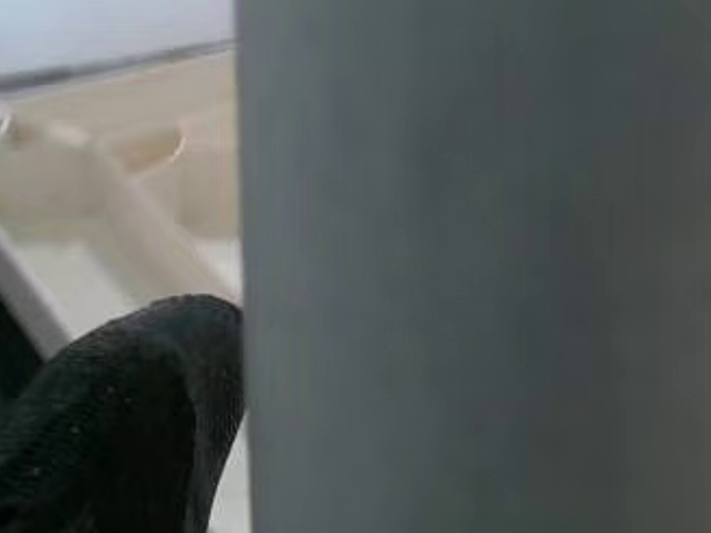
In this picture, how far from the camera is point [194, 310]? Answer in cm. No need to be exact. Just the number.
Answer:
9
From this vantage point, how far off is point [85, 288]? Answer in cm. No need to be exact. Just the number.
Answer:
34
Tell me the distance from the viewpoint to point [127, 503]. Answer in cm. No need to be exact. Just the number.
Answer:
7
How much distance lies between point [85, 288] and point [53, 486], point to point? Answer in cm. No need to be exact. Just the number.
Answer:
29
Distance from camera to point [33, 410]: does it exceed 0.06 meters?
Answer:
Yes
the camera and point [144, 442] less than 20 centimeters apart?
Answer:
Yes
